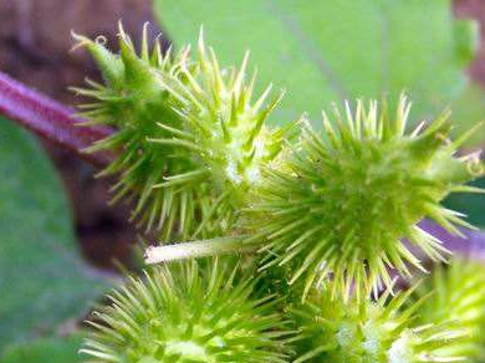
Q: Check: the spiny burr fruit near 361,195 nearer than 20 cm to camera? True or false?
A: True.
Q: In three-dimensional space, how far apart are the thin stalk near 195,249 and the cluster of spiny burs near 281,260?
A: 0.7 cm.
Q: Find the depth of the point at 357,215.
A: 9.7 cm.
Q: Find the distance between the thin stalk near 195,249 and the camera.
A: 10.2 cm.
Q: Is the cluster of spiny burs more distant from the camera than 5 cm? True or false?
A: True.
Q: From the camera's viewpoint, is the point at 226,118 closer in than the point at 330,55? True or false?
A: True.
